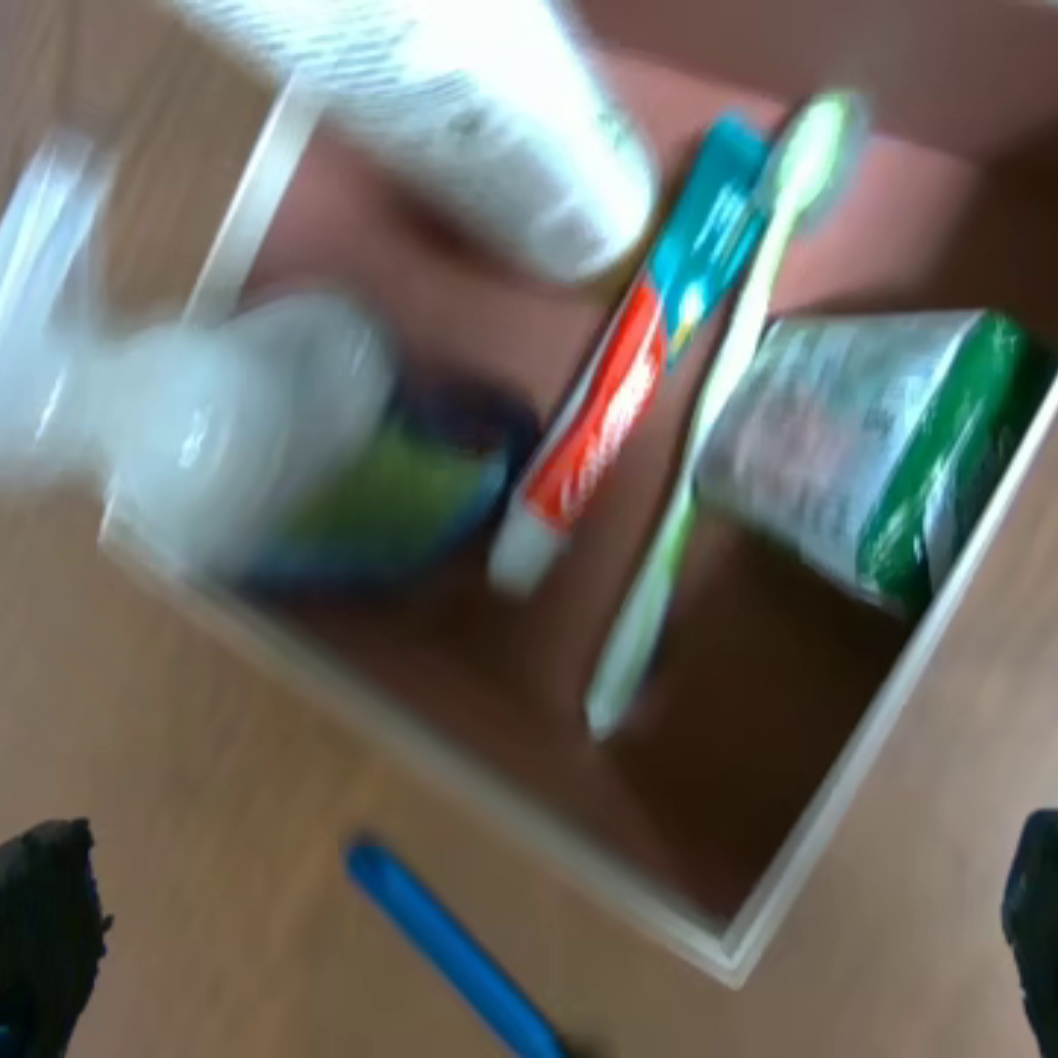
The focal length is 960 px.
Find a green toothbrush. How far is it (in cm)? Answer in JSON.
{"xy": [815, 148], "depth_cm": 26.0}
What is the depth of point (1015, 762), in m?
0.246
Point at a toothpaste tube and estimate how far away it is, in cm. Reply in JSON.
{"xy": [712, 230], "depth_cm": 27.1}
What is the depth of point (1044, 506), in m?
0.247
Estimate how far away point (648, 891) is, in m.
0.195
